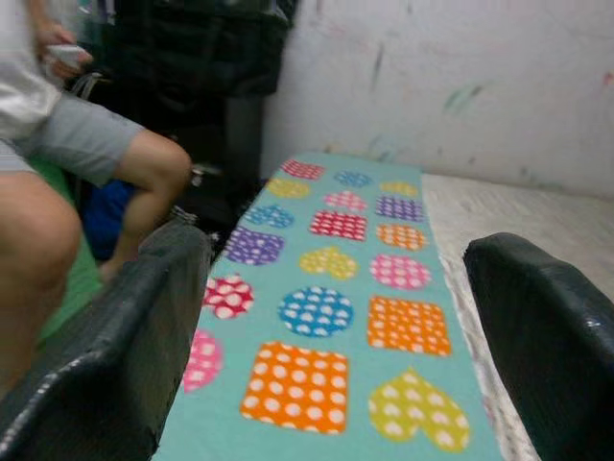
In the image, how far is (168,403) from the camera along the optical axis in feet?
0.25

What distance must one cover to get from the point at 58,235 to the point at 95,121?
0.38m

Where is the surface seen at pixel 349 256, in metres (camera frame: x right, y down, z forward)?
(0.091, 0.065, 0.847)

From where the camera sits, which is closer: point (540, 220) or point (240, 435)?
point (240, 435)

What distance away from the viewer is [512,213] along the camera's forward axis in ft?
3.84

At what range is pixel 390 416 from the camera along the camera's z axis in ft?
1.64

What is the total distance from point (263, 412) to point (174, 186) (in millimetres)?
683

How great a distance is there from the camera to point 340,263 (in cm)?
81.9

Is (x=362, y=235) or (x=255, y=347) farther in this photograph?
(x=362, y=235)

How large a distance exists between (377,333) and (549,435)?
23.22 inches

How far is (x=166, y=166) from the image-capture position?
0.97 metres

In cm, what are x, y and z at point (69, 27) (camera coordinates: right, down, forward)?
(-71.6, -60.0, 118.2)

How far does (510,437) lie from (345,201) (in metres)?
0.72

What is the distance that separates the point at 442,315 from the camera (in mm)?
699

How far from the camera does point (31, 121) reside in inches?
32.76

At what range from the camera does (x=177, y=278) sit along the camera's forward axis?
77 millimetres

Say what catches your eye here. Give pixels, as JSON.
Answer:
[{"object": "white wall", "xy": [461, 86]}]

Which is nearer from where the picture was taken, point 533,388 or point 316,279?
point 533,388
